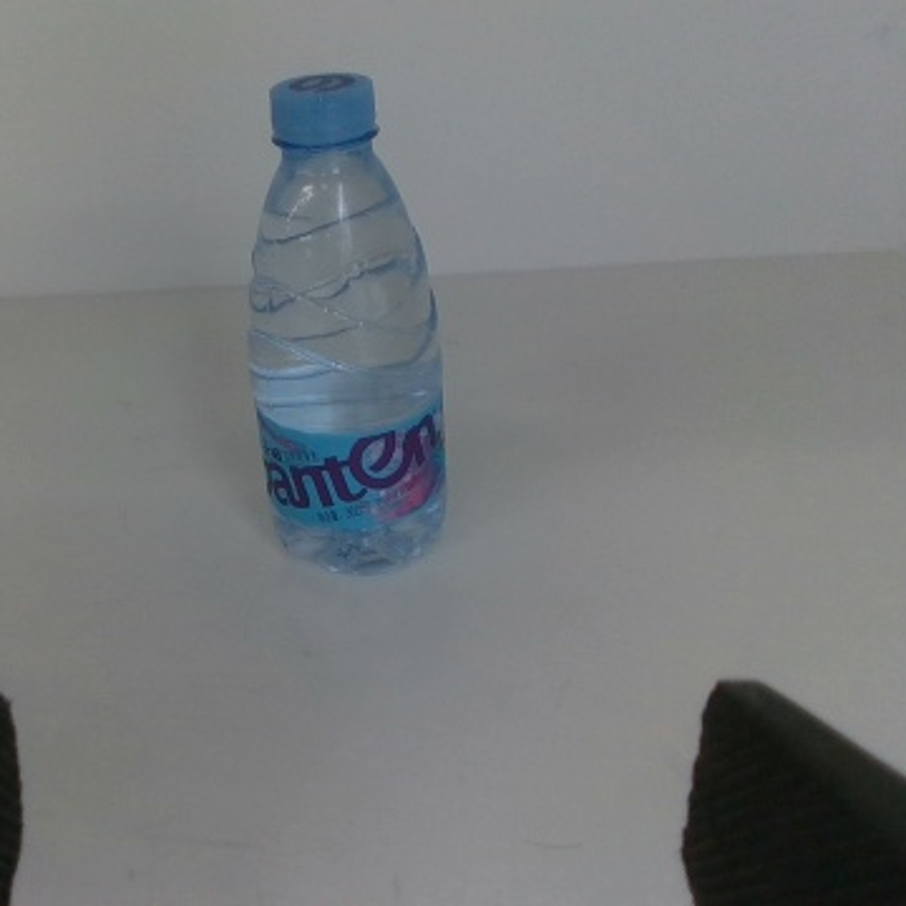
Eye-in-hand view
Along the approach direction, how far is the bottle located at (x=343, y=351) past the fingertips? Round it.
25 cm

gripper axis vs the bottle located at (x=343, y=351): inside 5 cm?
yes

